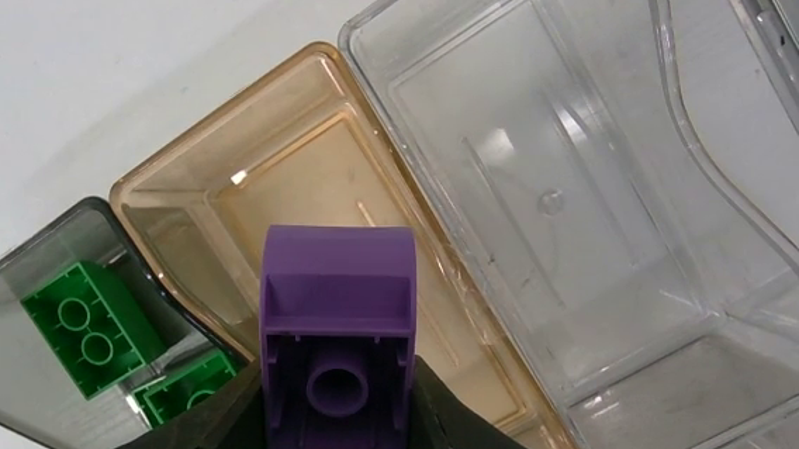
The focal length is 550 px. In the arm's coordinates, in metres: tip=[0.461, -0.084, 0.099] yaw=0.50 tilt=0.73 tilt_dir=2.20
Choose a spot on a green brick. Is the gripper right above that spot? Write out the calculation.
Green brick: at (87, 315)
Going straight down, the gripper lands at: (339, 368)
Error right in the picture ≈ -0.107 m
Error up in the picture ≈ 0.002 m
Picture right, in the arm's axes = (cos(yaw), sin(yaw)) = (cos(0.50), sin(0.50)) = (0.878, 0.479)
Picture up, in the arm's axes = (-sin(yaw), cos(yaw)) = (-0.479, 0.878)
Move = error right × picture right + error up × picture up = -0.107 × (0.878, 0.479) + 0.002 × (-0.479, 0.878) = (-0.095, -0.049) m
Target = tip + move = (0.461, -0.084) + (-0.095, -0.049) = (0.366, -0.133) m
Length of the move = √((-0.095)² + (-0.049)²) = 0.107 m
Lined up (within 0.02 m)? 0.107 ≥ 0.02, so no
